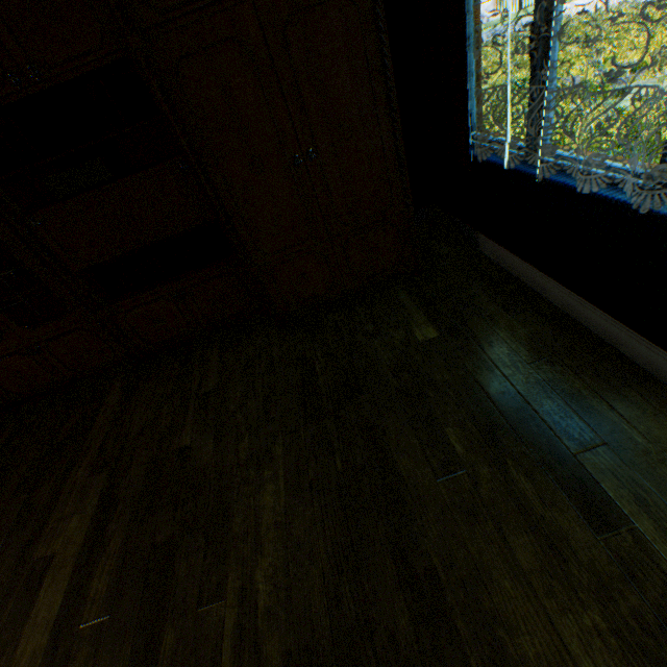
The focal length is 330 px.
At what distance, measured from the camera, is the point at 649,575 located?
3.82 feet

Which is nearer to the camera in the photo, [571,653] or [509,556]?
[571,653]

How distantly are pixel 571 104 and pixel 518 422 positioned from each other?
801cm

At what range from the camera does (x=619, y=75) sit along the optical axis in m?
7.51

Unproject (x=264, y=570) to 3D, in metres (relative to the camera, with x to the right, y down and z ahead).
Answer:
(-0.32, 1.09, 1.53)

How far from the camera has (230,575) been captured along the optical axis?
156 centimetres

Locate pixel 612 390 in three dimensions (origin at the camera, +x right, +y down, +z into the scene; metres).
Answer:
(1.41, 0.29, 1.69)

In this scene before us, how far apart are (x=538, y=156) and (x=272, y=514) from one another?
2607 millimetres

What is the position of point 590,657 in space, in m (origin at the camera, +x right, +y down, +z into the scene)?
(0.82, 1.04, 1.07)

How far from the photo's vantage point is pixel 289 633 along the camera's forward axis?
1336 mm

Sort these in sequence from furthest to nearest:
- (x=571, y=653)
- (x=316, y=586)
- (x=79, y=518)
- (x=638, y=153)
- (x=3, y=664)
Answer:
1. (x=638, y=153)
2. (x=79, y=518)
3. (x=3, y=664)
4. (x=316, y=586)
5. (x=571, y=653)

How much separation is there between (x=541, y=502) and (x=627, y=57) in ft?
38.6

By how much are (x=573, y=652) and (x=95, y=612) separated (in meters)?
2.03

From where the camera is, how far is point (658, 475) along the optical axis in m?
1.37

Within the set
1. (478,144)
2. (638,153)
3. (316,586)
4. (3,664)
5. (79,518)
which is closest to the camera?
(316,586)

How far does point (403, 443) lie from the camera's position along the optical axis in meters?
1.80

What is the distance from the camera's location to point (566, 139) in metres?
5.50

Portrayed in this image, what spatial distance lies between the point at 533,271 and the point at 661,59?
28.1 ft

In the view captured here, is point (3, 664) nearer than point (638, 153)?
Yes

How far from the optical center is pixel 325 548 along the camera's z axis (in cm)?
153

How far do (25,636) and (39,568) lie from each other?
1.10 feet

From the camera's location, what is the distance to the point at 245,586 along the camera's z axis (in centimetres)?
151

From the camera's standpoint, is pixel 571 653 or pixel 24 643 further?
pixel 24 643
